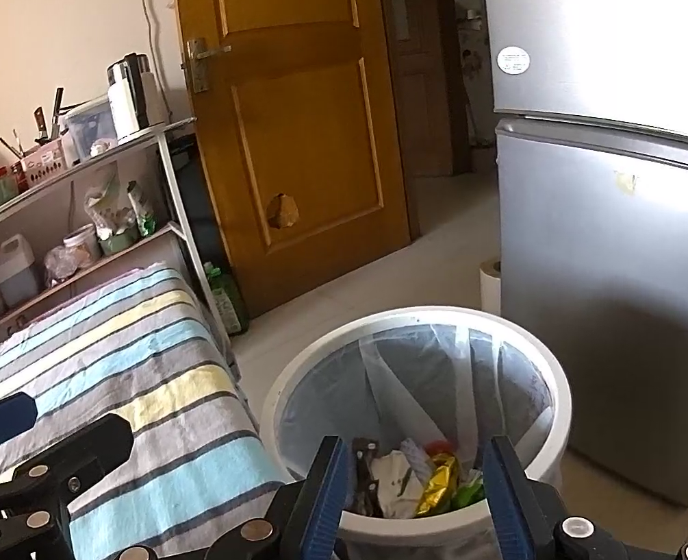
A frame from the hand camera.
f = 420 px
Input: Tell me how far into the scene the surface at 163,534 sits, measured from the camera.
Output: 18.4cm
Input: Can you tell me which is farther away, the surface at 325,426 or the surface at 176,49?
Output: the surface at 176,49
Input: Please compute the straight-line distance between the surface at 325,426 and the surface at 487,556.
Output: 19.9cm
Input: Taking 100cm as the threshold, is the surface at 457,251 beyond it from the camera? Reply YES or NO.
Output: YES
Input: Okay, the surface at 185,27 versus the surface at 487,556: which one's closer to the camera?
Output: the surface at 487,556
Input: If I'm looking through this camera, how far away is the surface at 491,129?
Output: 305.9cm
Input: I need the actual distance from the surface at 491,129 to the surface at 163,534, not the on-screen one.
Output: 340.3cm
